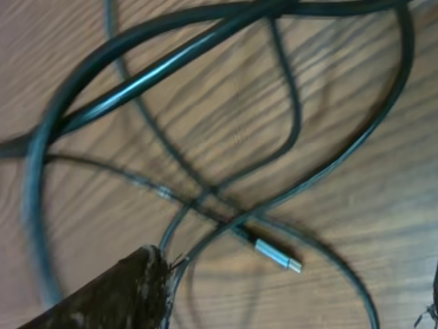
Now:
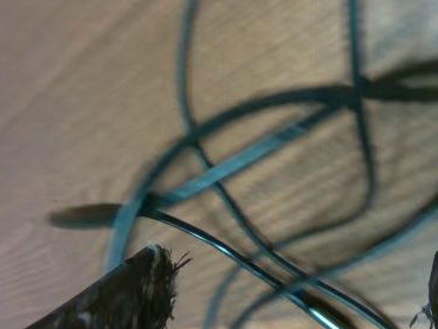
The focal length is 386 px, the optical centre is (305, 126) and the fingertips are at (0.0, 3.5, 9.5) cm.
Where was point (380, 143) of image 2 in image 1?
[307, 77]
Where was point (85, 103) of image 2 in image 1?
[8, 55]
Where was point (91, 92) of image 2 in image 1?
[15, 44]
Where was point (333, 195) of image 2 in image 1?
[269, 132]
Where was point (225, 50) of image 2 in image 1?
out of view
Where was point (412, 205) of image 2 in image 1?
[342, 134]
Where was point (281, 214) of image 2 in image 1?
[219, 155]
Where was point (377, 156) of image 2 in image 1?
[303, 92]
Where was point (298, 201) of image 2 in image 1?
[236, 141]
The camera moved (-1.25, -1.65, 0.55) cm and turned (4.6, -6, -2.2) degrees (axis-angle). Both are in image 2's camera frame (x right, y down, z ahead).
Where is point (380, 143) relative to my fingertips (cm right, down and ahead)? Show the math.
Match in image 1: (307, 77)
Lens distortion: small
Without the rotation = (307, 77) rotated by (-4.6, 6, 2.2) degrees = (349, 109)
Parallax in y = 109 - 143 = -34 px
Pixels from centre = 109 - 126 = -17 px
Depth = (focal length · move down - pixels from centre · move ahead) / parallax = (386 · (-1.65) - (-17) · 0.55) / (-34) = (-636.9 - (-9.35)) / (-34) = -627.55 / (-34) = 18.5 cm
Right of the camera = (x - centre x) · depth / focal length = (380 - 305) · 18.5 / 386 = 3.6 cm
Down from the camera = (y - centre y) · depth / focal length = (143 - 126) · 18.5 / 386 = 0.8 cm
From the fingertips = (right, down, depth) - fingertips = (3.6, 0.8, 18.5) - (0.0, 3.5, 9.5) = (3.6, -2.7, 9.0) cm
Between the fingers? no
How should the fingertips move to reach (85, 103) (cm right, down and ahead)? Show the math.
Match in image 1: (8, 55)
Lens distortion: small
Without the rotation = (8, 55) rotated by (-4.6, 6, 2.2) degrees = (73, 81)
Parallax in y = 81 - 103 = -22 px
Pixels from centre = 81 - 126 = -45 px
Depth = (focal length · move down - pixels from centre · move ahead) / parallax = (386 · (-1.65) - (-45) · 0.55) / (-22) = (-636.9 - (-24.75)) / (-22) = -612.15 / (-22) = 27.8 cm
Right of the camera ≈ -16.0 cm
Down from the camera ≈ -1.7 cm
From the fingertips = (right, down, depth) - fingertips = (-16.0, -1.7, 27.8) - (0.0, 3.5, 9.5) = (-16.0, -5.2, 18.3) cm
Between the fingers? no
